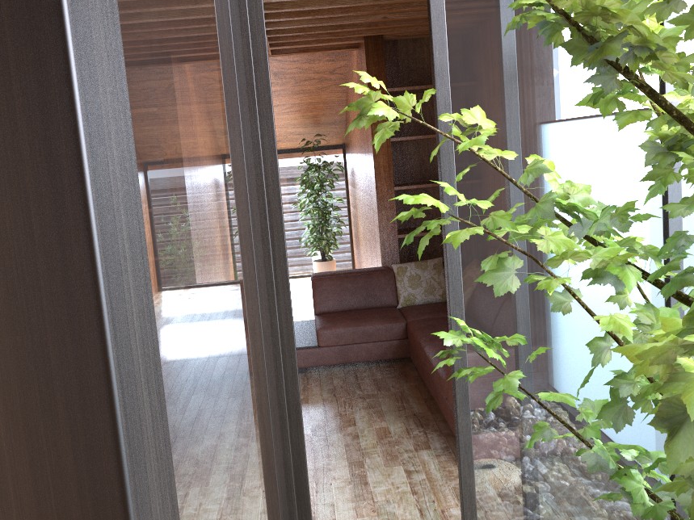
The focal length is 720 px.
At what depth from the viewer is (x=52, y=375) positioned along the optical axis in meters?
0.19

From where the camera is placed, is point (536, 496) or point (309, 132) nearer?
point (536, 496)

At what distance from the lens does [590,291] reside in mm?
2346

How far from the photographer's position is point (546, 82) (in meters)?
2.24

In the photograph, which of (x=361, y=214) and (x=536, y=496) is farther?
(x=361, y=214)

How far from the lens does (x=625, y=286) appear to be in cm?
133

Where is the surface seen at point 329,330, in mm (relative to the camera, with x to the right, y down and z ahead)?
(-121, 476, 4838)

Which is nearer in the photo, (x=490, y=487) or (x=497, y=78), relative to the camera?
(x=497, y=78)

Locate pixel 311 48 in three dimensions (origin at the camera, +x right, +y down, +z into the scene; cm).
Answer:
(-29, -173, 581)

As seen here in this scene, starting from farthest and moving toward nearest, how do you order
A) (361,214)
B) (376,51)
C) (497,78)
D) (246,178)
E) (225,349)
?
(361,214) → (376,51) → (497,78) → (246,178) → (225,349)

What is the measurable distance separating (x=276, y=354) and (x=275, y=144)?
65 centimetres

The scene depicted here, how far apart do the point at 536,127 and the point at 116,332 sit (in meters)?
2.21

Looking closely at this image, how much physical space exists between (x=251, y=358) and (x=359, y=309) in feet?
12.6

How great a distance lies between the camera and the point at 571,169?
2.28 meters

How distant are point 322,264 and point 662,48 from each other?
6.91 m

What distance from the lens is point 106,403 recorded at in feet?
0.61

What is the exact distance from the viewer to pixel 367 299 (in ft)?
17.3

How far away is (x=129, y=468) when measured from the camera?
0.64 feet

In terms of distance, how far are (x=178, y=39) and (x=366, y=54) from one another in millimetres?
4776

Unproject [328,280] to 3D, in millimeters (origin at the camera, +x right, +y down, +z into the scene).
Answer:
(-139, 152, 5316)

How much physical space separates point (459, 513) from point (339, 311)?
2.50m

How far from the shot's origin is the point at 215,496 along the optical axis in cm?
81

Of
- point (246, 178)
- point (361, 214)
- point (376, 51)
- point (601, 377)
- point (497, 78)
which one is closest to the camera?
point (246, 178)
